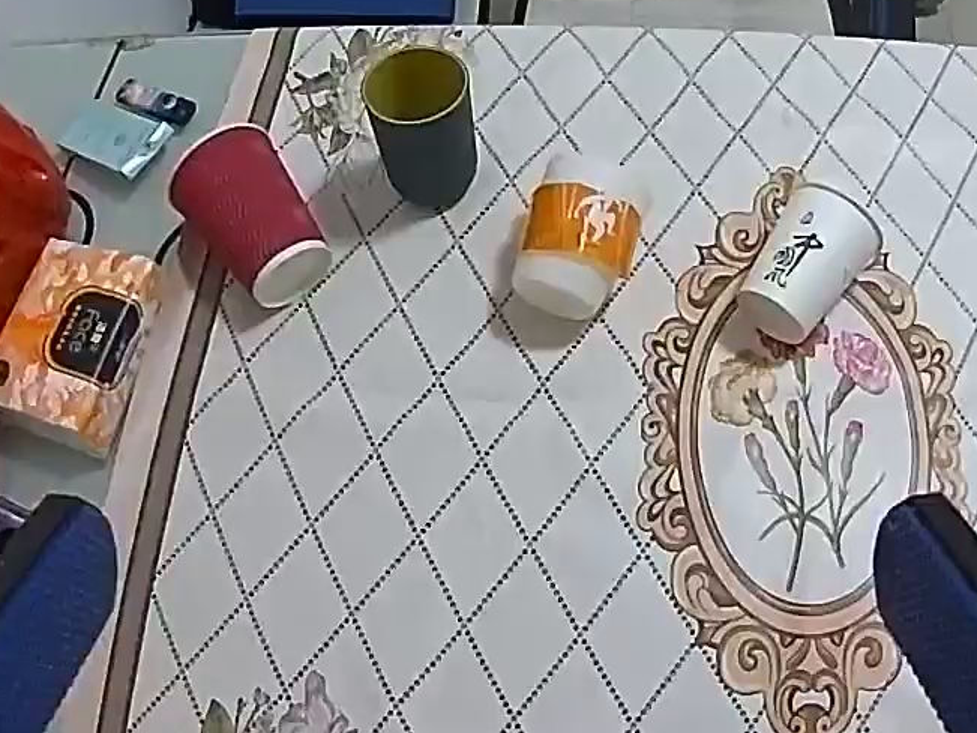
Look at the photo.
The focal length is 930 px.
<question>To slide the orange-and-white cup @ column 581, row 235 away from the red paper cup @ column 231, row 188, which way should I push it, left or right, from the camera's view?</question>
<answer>right</answer>
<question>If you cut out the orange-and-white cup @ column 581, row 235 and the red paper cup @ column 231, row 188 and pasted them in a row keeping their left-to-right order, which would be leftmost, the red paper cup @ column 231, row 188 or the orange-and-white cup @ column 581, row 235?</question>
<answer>the red paper cup</answer>
